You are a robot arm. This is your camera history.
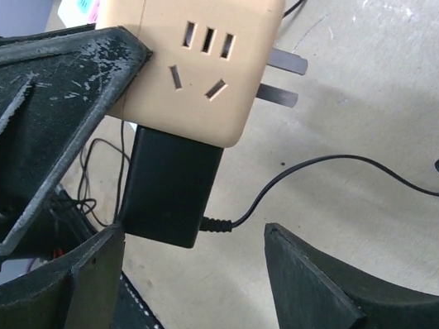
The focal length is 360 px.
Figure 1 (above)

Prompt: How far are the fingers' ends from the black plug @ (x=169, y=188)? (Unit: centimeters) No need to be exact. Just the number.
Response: 2

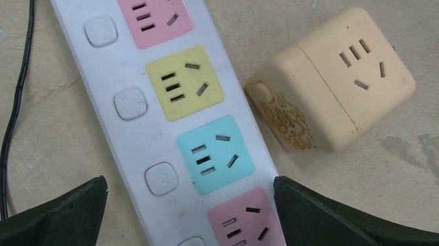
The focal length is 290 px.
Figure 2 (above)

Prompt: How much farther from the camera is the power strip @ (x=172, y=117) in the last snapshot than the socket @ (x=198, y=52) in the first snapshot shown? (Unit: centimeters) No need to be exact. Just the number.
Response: 4

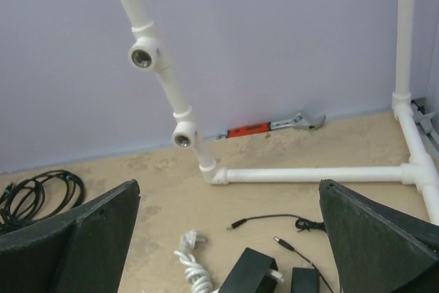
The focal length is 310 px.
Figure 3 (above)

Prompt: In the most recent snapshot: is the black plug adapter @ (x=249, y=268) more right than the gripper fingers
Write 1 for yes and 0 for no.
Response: 1

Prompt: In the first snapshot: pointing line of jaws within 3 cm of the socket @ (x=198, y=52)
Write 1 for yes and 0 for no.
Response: 0

